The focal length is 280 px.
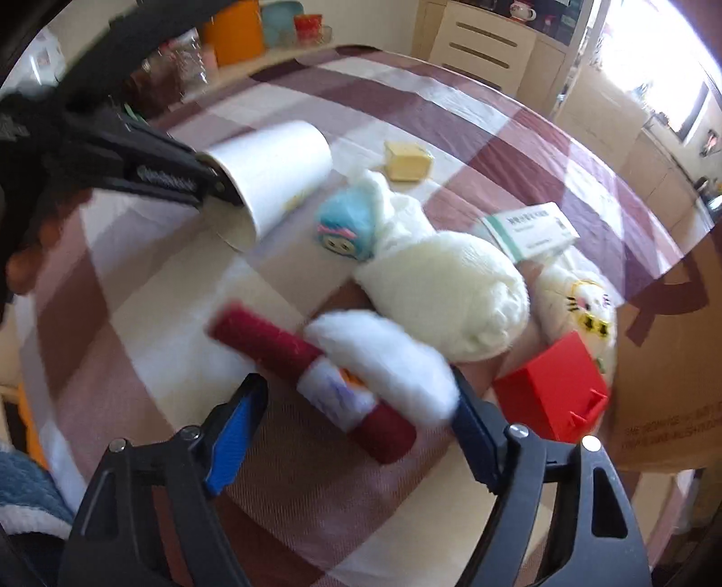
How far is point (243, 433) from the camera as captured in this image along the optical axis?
0.291 feet

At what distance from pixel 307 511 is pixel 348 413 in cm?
7.2

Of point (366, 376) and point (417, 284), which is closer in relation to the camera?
point (366, 376)

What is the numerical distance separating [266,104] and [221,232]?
22.0cm

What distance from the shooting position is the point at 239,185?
11.7cm

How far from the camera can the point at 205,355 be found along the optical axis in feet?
0.464

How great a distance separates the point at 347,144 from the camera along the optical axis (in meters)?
0.229

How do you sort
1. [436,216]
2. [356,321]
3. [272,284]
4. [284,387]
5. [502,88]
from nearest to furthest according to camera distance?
[356,321], [284,387], [272,284], [436,216], [502,88]

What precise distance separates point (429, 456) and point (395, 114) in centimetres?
32.7

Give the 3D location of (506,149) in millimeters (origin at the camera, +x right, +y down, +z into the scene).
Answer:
(178, -177, 253)

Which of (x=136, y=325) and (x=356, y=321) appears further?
(x=136, y=325)

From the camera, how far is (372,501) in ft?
0.373

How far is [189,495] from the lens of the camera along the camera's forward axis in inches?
1.81

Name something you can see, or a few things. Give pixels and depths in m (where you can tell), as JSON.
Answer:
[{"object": "medicine box", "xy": [528, 230], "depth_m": 0.155}, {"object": "yellow block", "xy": [406, 160], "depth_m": 0.187}, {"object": "blue plush", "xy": [348, 225], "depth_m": 0.147}, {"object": "cardboard box", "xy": [667, 360]}, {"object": "cat plush", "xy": [582, 302], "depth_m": 0.131}, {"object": "red box", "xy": [552, 389], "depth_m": 0.104}]

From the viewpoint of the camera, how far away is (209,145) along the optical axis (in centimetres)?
22.9

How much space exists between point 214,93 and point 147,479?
480 mm

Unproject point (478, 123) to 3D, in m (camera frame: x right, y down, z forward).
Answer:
(0.157, -0.226, 0.275)

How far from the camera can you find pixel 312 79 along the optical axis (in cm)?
31.2
